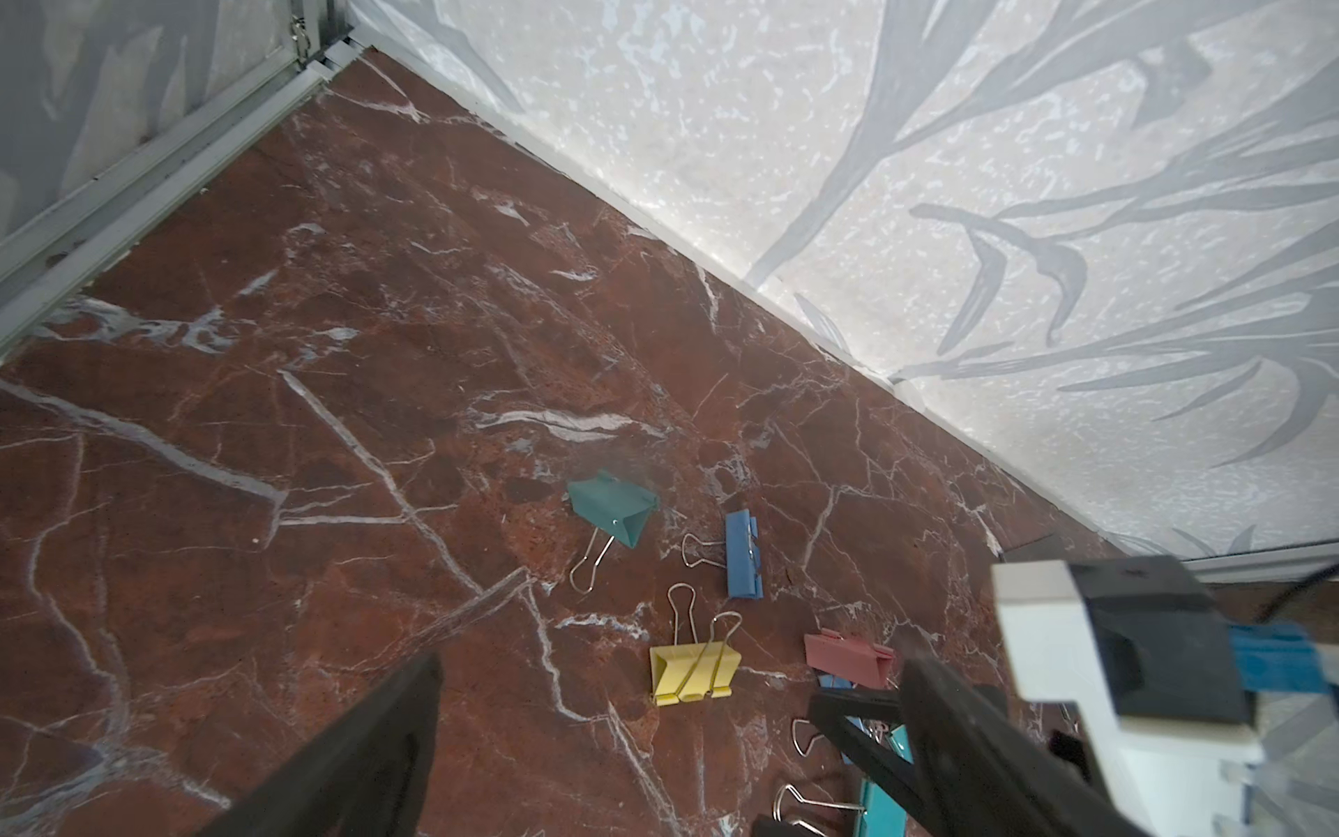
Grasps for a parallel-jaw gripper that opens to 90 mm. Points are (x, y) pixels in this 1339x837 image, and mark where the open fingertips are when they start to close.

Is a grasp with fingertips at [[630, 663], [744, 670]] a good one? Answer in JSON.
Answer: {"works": true}

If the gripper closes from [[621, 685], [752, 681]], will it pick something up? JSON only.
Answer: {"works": true}

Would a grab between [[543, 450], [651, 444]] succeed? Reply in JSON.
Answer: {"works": false, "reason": "misses"}

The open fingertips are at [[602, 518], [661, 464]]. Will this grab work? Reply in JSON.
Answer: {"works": false, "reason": "finger_hits_object"}

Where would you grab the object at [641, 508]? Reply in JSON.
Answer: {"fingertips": [[575, 543], [640, 483]]}

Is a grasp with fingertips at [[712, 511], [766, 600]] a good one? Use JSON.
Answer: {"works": false, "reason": "slips"}

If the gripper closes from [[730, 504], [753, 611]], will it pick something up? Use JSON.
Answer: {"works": true}

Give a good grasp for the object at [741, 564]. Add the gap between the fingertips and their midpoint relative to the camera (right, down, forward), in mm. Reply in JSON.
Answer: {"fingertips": [[714, 555], [766, 557]], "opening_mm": 44, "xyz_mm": [51, 89, 318]}

